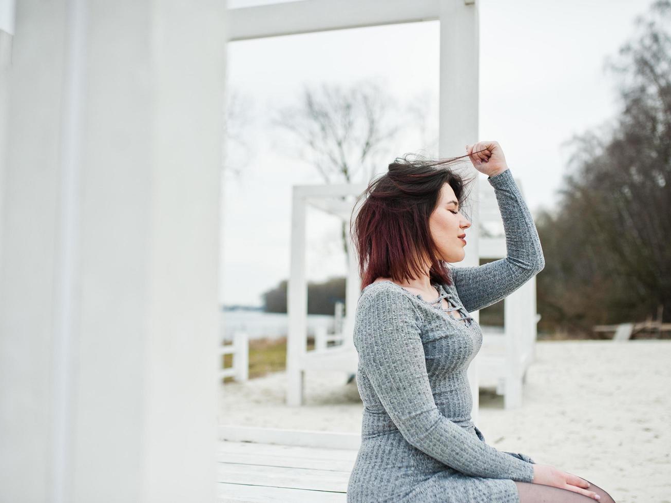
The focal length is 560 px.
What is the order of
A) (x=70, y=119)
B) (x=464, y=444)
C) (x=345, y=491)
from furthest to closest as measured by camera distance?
1. (x=345, y=491)
2. (x=464, y=444)
3. (x=70, y=119)

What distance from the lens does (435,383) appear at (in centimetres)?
119

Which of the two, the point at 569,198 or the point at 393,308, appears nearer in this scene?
the point at 393,308

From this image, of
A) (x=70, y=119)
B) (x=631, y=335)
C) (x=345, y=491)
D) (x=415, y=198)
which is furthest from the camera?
(x=631, y=335)

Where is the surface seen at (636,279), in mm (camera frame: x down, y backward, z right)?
(742, -14705, 7986)

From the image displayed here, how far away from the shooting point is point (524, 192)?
42.6 feet

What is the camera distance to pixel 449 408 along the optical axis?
119 centimetres

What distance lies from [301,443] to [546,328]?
1401cm

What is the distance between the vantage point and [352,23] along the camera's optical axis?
2542 millimetres

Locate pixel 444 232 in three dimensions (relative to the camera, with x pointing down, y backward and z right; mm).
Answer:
(-45, -1311, 255)

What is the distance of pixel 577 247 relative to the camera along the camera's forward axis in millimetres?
15997

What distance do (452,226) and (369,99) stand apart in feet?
26.1

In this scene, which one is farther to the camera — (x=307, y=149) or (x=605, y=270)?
(x=605, y=270)

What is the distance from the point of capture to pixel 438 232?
131cm

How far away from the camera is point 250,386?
742 cm

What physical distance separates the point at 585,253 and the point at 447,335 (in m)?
16.2

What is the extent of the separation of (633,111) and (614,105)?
62 centimetres

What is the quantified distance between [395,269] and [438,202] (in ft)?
0.63

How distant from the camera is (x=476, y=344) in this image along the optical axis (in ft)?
4.19

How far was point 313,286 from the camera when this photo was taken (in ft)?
33.9

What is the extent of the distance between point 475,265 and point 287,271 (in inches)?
377

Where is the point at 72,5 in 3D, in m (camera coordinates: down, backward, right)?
(-0.33, -0.76, -0.35)

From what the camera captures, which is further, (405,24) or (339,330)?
(339,330)
